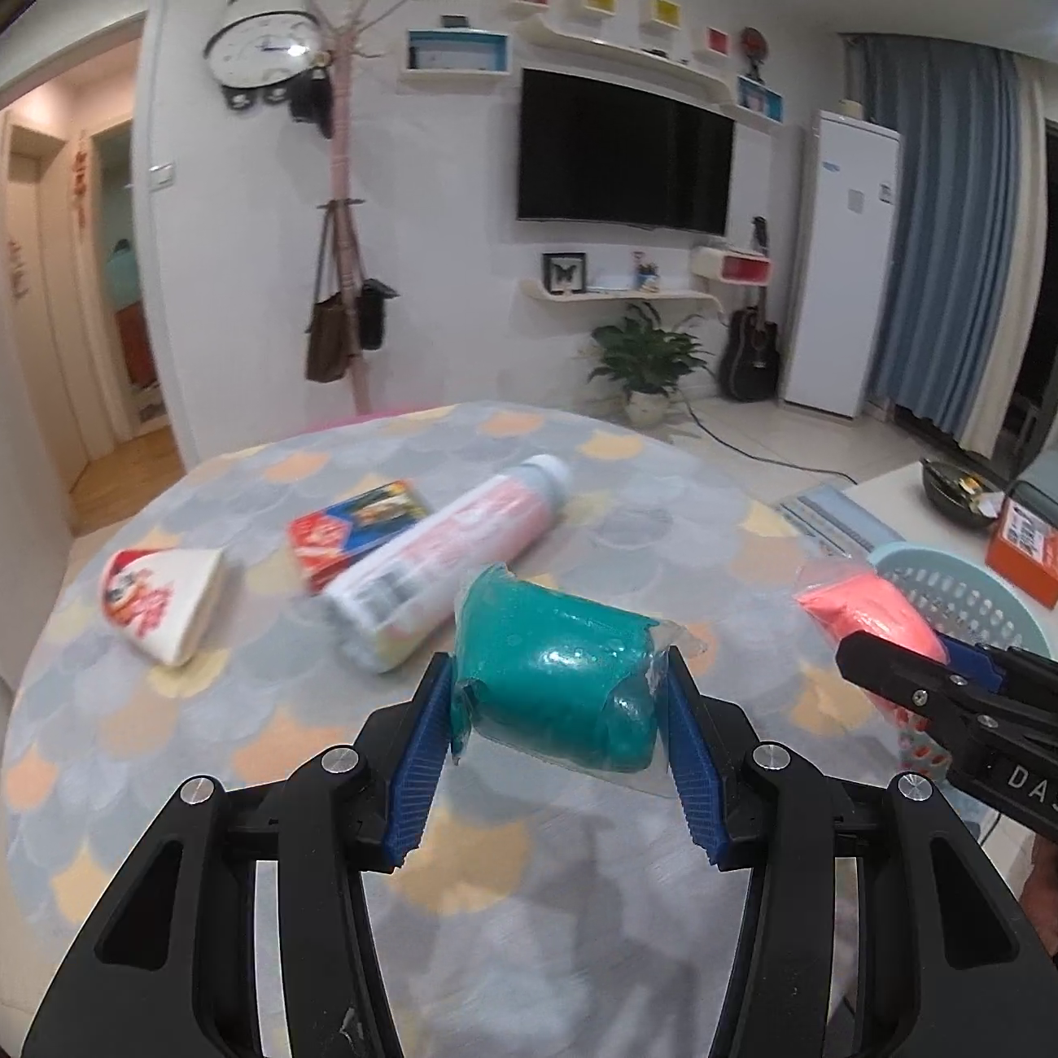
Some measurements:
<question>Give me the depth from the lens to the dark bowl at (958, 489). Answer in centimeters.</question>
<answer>I'd estimate 94.1 centimeters.</answer>
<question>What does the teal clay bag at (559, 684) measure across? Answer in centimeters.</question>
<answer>4.3 centimeters or so.</answer>
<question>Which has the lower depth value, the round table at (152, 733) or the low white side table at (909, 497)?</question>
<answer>That would be the round table.</answer>
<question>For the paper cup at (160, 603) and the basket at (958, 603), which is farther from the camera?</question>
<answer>The basket is the more distant one.</answer>
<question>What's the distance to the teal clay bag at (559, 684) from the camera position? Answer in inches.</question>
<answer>3.9 inches, roughly.</answer>
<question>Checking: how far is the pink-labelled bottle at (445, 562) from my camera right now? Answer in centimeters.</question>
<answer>23.0 centimeters.</answer>
